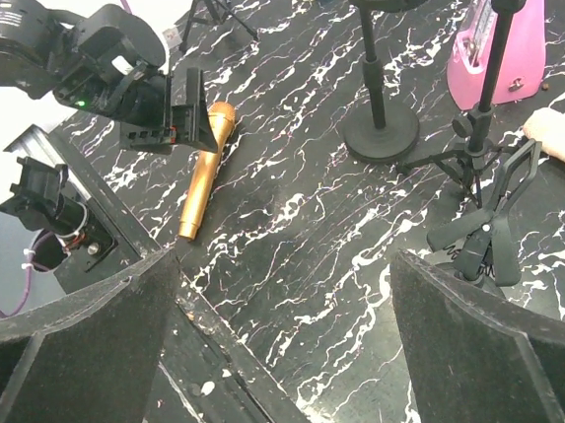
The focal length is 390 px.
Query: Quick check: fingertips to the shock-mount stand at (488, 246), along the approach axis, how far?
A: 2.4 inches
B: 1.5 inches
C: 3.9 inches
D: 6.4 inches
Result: B
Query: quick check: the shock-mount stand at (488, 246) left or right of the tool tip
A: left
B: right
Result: B
